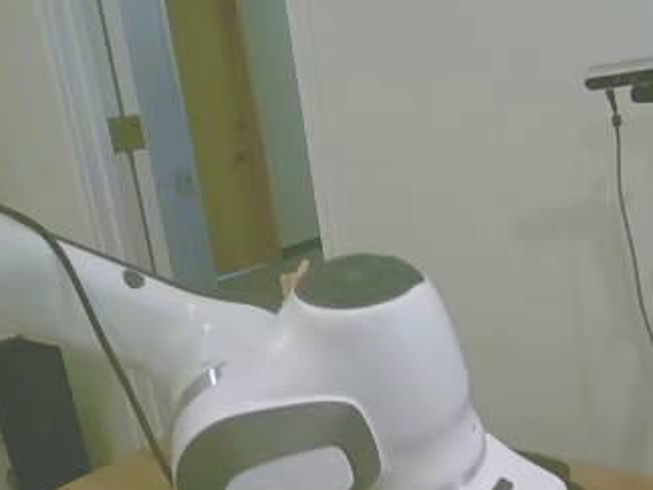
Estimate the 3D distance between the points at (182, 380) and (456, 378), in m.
0.165
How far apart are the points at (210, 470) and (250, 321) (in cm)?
12.1
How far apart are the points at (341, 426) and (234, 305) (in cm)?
14.7
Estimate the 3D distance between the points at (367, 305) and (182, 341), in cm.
15.6
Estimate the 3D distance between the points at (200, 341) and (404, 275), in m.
0.146
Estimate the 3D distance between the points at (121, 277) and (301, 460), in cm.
16.9
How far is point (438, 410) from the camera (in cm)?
44.4
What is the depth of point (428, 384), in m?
0.436
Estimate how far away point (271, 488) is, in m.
0.421
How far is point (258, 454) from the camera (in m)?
0.409
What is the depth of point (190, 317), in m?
0.511
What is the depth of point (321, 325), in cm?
41.8
